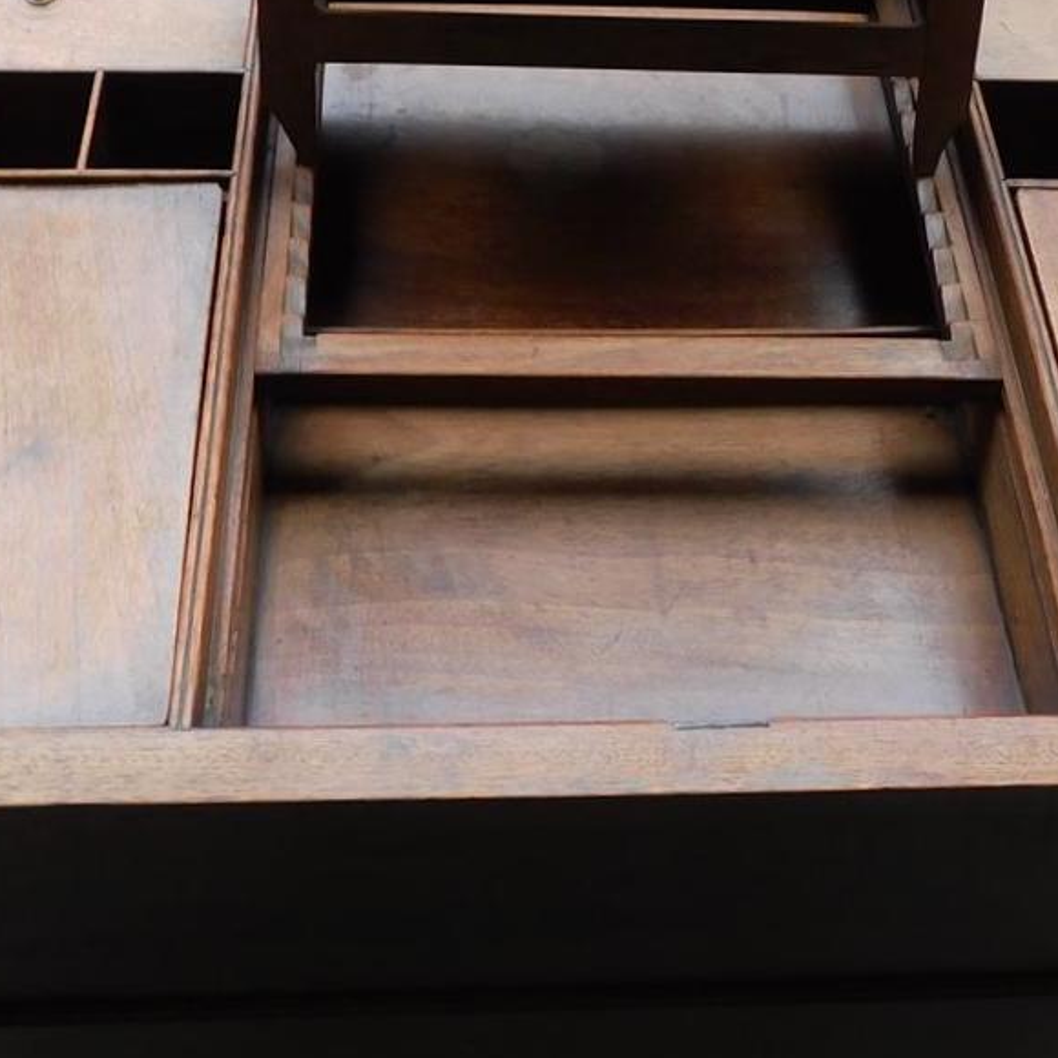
[request] The open compartment seen at (x=622, y=568), length end to end? No need to be exact.
[reply] ~0.25 m
